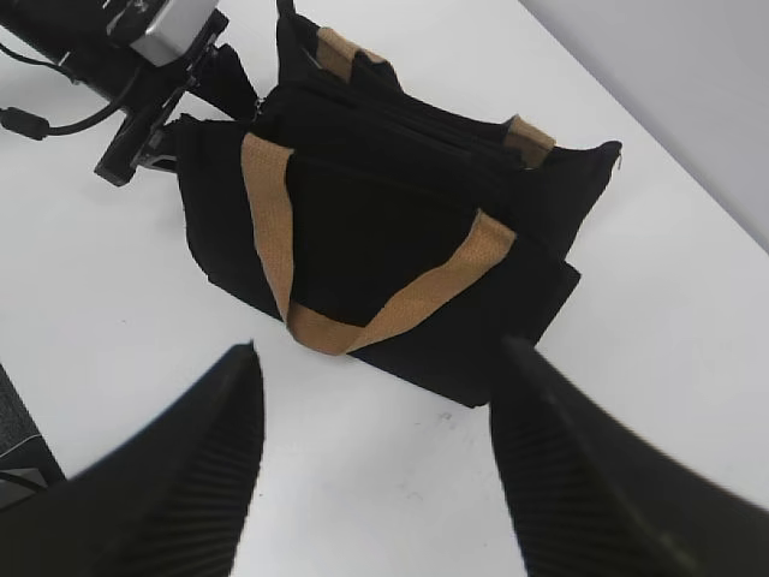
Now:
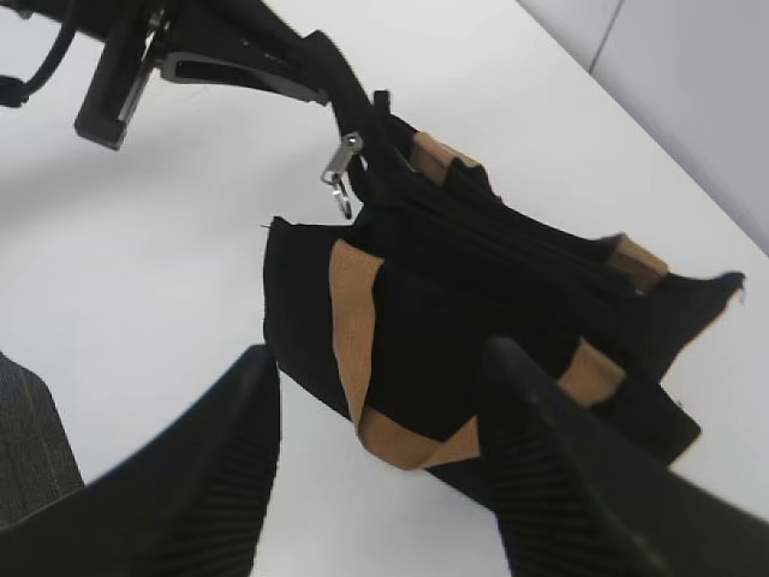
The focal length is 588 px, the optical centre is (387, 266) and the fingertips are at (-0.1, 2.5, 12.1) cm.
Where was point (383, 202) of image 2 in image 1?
[288, 92]
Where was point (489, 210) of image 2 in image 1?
[394, 101]
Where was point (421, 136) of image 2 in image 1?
[323, 30]
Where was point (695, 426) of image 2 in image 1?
[575, 273]
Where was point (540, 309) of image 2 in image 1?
[442, 187]
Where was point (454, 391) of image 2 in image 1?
[371, 276]
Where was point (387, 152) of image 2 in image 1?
[296, 52]
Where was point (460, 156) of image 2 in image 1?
[364, 51]
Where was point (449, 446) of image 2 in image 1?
[370, 331]
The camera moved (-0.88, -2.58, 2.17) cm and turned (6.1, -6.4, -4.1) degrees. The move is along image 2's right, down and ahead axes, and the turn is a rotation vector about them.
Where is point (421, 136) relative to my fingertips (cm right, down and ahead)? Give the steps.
Same point in image 1: (323, 30)
Lens distortion: small
With the camera's turn undone = (323, 30) rotated by (-6.1, 6.4, 4.1) degrees = (404, 99)
Parallax in y = 99 - 136 = -37 px
Pixels from centre = 99 - 266 = -167 px
Depth = (focal length * move down - pixels from centre * move ahead) / parallax = (588 * (-2.58) - (-167) * 2.17) / (-37) = (-1517.04 - (-362.39)) / (-37) = -1154.65 / (-37) = 31.2 cm
Right of the camera = (x - centre x) * depth / focal length = (421 - 387) * 31.2 / 588 = 1.8 cm
Down from the camera = (y - centre y) * depth / focal length = (136 - 266) * 31.2 / 588 = -6.9 cm
From the fingertips = (right, down, depth) - fingertips = (1.8, -6.9, 31.2) - (-0.1, 2.5, 12.1) = (1.9, -9.4, 19.1) cm
Would closing now pinch that exact spot? no
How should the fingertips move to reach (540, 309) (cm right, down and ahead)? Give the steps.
Same point in image 1: (442, 187)
Lens distortion: small
With the camera's turn undone = (442, 187) rotated by (-6.1, 6.4, 4.1) degrees = (512, 256)
Parallax in y = 256 - 309 = -53 px
Pixels from centre = 256 - 266 = -10 px
Depth = (focal length * move down - pixels from centre * move ahead) / parallax = (588 * (-2.58) - (-10) * 2.17) / (-53) = (-1517.04 - (-21.7)) / (-53) = -1495.34 / (-53) = 28.2 cm
Right of the camera = (x - centre x) * depth / focal length = (540 - 387) * 28.2 / 588 = 7.3 cm
Down from the camera = (y - centre y) * depth / focal length = (309 - 266) * 28.2 / 588 = 2.1 cm
From the fingertips = (right, down, depth) - fingertips = (7.3, 2.1, 28.2) - (-0.1, 2.5, 12.1) = (7.4, -0.4, 16.1) cm
Would closing now pinch that exact spot? no
